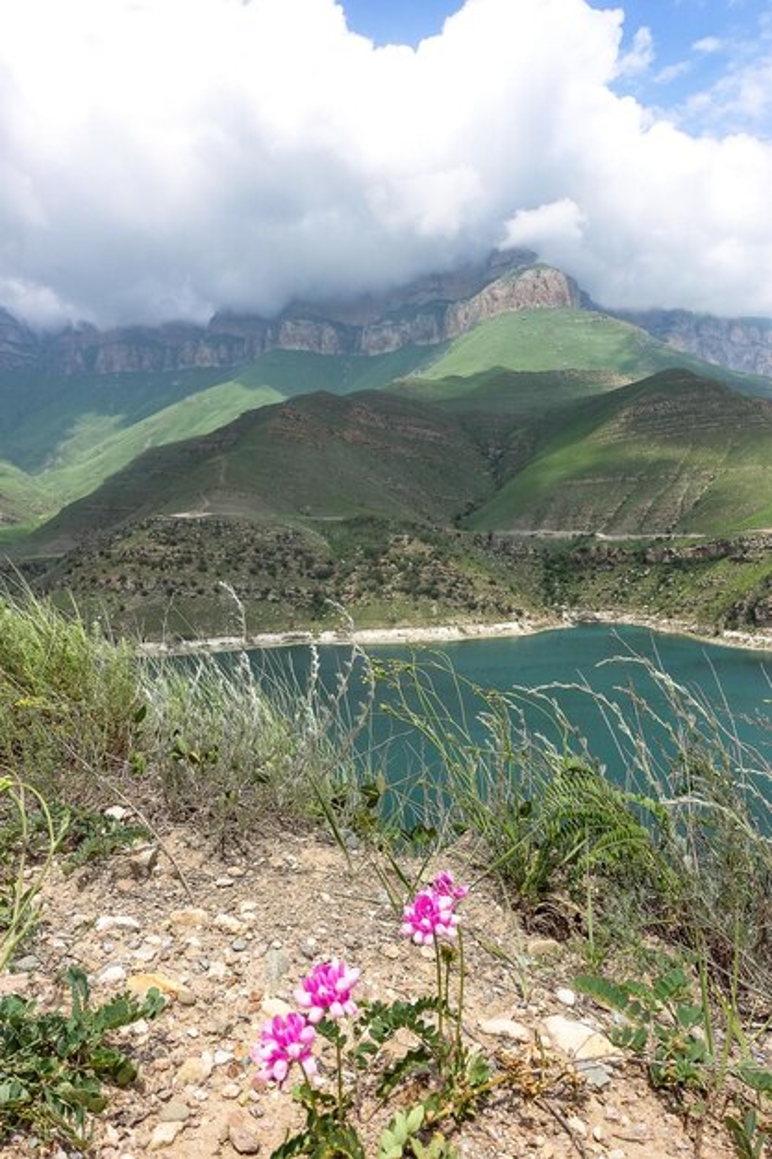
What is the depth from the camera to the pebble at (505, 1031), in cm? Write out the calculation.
Edge pixels: (479, 1022), (531, 1035)
Actual size across the line of sight ≈ 19.0 cm
Size in pixels = sqrt((531 - 479)^2 + (1035 - 1022)^2) = 54 px
Focal length ≈ 710 px
Distance = focal length * actual size / size in pixels = 710 * 19.0 / 54 = 249.8 cm
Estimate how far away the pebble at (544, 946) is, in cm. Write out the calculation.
Edge pixels: (526, 949), (560, 945)
Actual size across the line of sight ≈ 15.3 cm
Size in pixels = sqrt((560 - 526)^2 + (949 - 945)^2) = 34 px
Distance = focal length * actual size / size in pixels = 710 * 15.3 / 34 = 319.5 cm
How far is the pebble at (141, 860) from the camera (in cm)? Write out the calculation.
Edge pixels: (143, 846), (143, 878)
Actual size across the line of sight ≈ 15.9 cm
Size in pixels = 878 - 846 = 32 px
Distance = focal length * actual size / size in pixels = 710 * 15.9 / 32 = 352.8 cm
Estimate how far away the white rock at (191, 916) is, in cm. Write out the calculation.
Edge pixels: (169, 917), (208, 917)
Actual size across the line of sight ≈ 17.2 cm
Size in pixels = 208 - 169 = 39 px
Distance = focal length * actual size / size in pixels = 710 * 17.2 / 39 = 313.1 cm
